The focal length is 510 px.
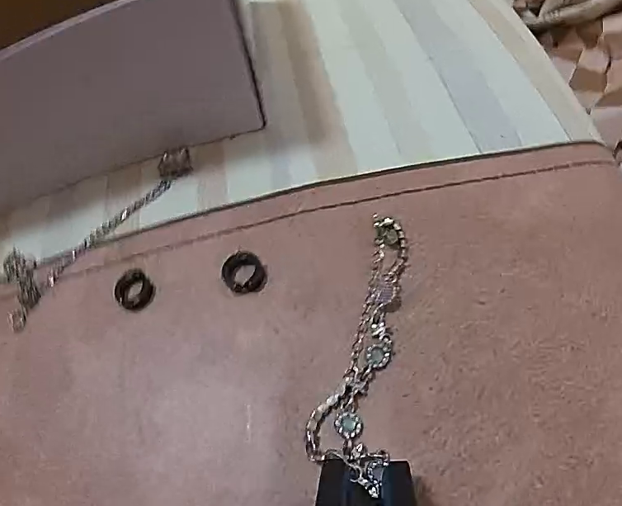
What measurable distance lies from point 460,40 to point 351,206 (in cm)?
11.5

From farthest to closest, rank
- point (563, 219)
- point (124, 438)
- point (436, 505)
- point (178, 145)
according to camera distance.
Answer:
point (178, 145), point (563, 219), point (124, 438), point (436, 505)

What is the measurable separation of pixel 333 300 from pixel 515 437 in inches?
2.60

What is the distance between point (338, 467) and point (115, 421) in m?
0.073

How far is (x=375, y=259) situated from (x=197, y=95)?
89 mm

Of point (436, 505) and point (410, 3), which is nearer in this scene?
point (436, 505)

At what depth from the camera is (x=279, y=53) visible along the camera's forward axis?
22.9 centimetres

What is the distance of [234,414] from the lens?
0.447 feet

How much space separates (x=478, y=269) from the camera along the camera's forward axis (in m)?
0.152

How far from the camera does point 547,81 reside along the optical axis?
200 millimetres

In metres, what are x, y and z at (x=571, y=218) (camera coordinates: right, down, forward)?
(0.088, -0.015, 0.159)

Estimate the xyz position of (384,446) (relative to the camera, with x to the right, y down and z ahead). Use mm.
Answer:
(19, 50, 126)

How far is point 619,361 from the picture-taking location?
5.06 inches

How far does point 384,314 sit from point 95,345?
9.4cm

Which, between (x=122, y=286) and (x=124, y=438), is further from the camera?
(x=122, y=286)

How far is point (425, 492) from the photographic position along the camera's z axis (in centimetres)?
11.7

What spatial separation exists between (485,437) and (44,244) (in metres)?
0.174

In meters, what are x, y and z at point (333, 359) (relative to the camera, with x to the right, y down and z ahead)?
(0.006, 0.030, 0.142)

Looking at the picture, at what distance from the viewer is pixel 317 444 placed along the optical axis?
0.422 feet

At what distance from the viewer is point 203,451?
0.431 ft

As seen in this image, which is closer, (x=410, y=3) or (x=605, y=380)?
(x=605, y=380)

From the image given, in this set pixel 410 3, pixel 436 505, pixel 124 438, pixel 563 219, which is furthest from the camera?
pixel 410 3

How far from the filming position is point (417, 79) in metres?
0.206
